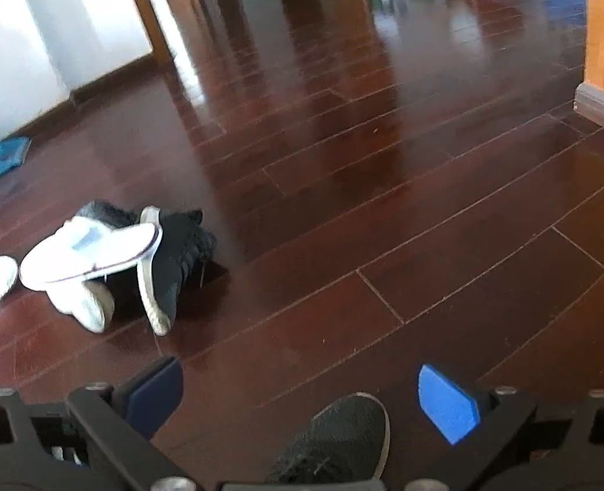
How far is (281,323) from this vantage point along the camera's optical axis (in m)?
0.55

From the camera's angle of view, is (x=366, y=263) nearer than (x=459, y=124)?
Yes

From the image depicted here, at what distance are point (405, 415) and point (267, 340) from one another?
20.1 cm

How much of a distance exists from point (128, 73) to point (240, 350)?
1.56 m

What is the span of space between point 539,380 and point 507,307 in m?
0.11

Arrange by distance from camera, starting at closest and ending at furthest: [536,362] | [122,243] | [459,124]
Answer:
[536,362], [122,243], [459,124]

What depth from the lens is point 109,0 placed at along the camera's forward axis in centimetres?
143.3

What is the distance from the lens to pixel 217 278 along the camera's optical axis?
636mm

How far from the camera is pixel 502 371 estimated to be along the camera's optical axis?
0.43m

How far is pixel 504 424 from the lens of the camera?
72 mm

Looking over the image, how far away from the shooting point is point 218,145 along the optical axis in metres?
0.94

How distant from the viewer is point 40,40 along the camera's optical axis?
1.32m

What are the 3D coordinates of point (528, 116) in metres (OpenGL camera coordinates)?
(0.466, 0.270, -0.771)

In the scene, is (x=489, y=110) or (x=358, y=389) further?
(x=489, y=110)

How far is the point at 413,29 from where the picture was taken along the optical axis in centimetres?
127.7

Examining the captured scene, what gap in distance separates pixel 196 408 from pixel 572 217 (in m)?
0.59

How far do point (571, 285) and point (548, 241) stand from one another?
82mm

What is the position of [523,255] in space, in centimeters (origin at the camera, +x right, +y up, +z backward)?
(30.3, -1.1, -53.4)

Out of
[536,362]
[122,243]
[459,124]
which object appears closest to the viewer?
[536,362]

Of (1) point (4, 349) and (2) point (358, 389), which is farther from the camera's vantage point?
(1) point (4, 349)

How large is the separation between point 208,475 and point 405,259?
0.38 metres

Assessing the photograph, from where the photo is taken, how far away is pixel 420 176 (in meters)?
0.70

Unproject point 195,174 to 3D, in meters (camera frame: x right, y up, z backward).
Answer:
(-0.224, 0.149, -0.874)
